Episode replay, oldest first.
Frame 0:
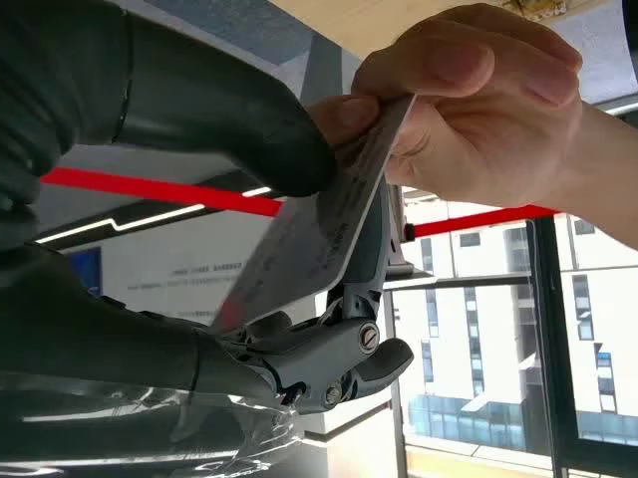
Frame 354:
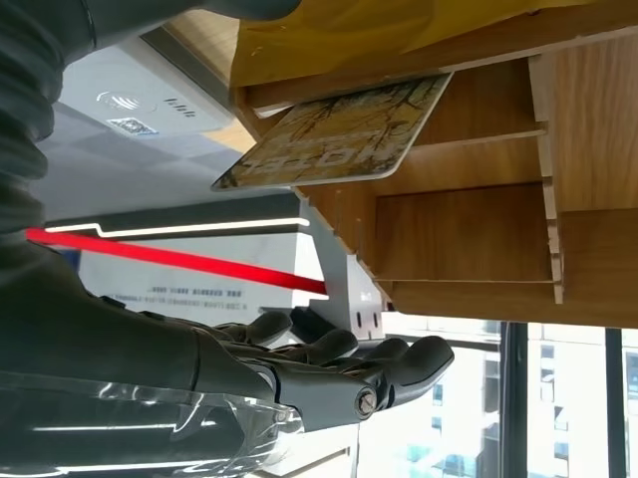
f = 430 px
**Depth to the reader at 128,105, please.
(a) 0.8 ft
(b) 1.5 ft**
a

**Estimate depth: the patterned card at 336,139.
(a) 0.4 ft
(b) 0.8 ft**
a

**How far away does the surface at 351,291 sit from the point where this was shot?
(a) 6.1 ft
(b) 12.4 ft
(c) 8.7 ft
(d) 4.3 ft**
d

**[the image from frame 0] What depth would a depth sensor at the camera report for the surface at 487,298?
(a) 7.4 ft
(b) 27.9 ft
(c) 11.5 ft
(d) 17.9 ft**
c

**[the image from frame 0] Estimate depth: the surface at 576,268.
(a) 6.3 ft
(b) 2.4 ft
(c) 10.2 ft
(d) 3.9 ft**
c

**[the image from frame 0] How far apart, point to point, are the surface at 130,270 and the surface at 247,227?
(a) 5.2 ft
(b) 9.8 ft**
a

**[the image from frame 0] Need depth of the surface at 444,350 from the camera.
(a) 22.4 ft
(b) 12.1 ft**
b

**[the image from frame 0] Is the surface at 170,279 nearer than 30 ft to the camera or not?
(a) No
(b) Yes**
b

